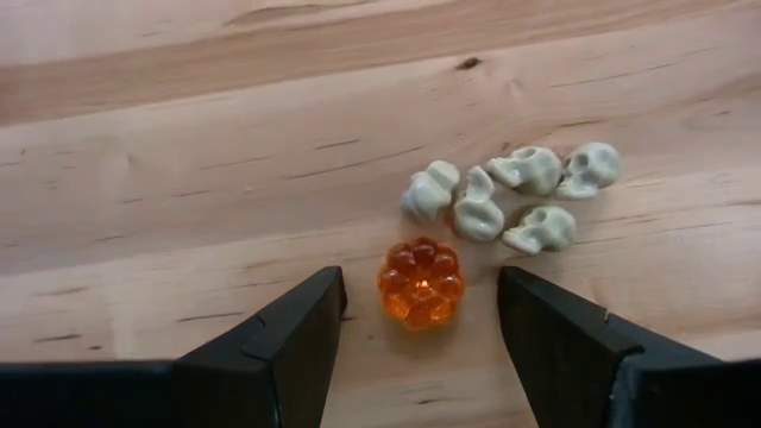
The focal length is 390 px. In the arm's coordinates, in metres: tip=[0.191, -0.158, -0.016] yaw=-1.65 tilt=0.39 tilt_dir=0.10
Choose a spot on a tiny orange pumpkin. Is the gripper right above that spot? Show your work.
Tiny orange pumpkin: pixel (419, 283)
Going straight down, the gripper lands at: (425, 278)
Offset right in the image ≈ -0.002 m
Offset up in the image ≈ 0.000 m
Image right, in the arm's axes = (cos(yaw), sin(yaw)) = (cos(-1.65), sin(-1.65)) = (-0.079, -0.997)
Image up, in the arm's axes = (-sin(yaw), cos(yaw)) = (0.997, -0.079)
Move = offset right × image right + offset up × image up = -0.002 × (-0.079, -0.997) + 0.000 × (0.997, -0.079) = (0.000, 0.002) m
New position = tip + move = (0.191, -0.158) + (0.000, 0.002) = (0.191, -0.156) m
Distance to move = √(0.000² + 0.002²) = 0.002 m
Lined up (within 0.02 m)? 0.002 < 0.02, so yes
